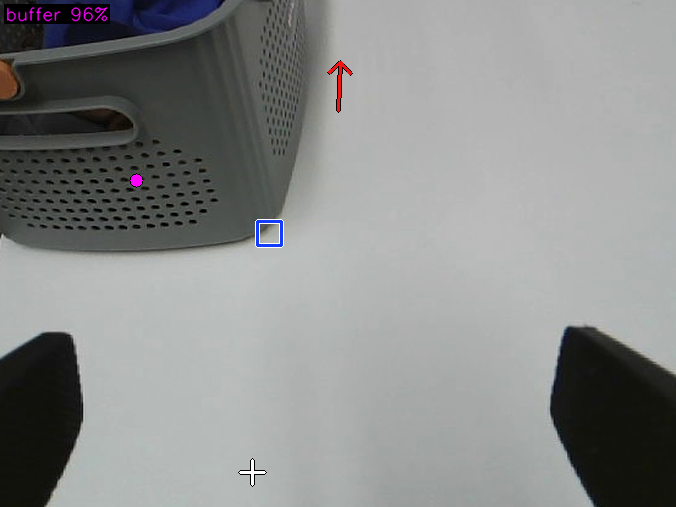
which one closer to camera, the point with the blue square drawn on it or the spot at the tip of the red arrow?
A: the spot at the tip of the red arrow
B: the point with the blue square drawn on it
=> B
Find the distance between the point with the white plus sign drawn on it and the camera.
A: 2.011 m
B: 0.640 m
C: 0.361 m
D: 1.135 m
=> C
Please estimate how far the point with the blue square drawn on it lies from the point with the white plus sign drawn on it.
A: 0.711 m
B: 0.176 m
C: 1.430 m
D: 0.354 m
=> B
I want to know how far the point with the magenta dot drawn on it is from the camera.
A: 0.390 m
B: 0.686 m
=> A
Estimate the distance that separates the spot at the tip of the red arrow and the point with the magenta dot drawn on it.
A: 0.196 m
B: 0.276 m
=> B
